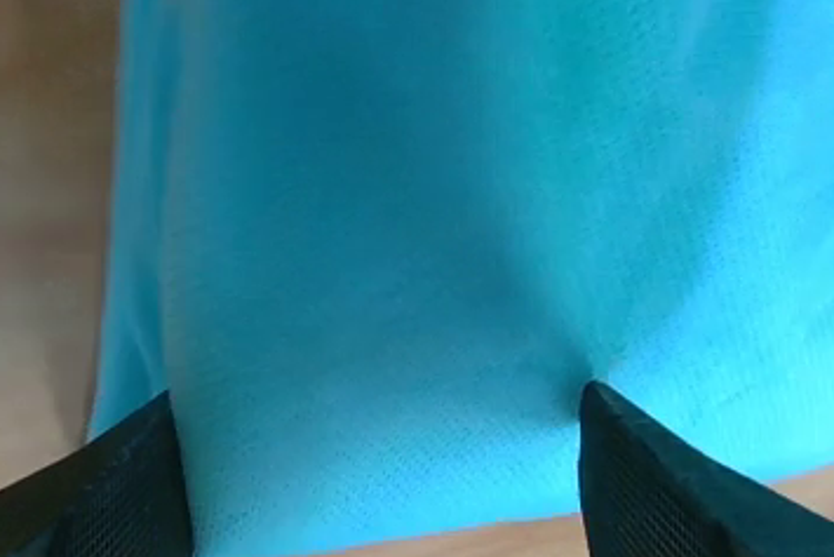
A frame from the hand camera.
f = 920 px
Moving straight along its axis, the tool tip reaches the level of the teal cloth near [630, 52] after 3 centimeters.
The lateral shift required before the jaws line up with the teal cloth is 3 centimeters right.
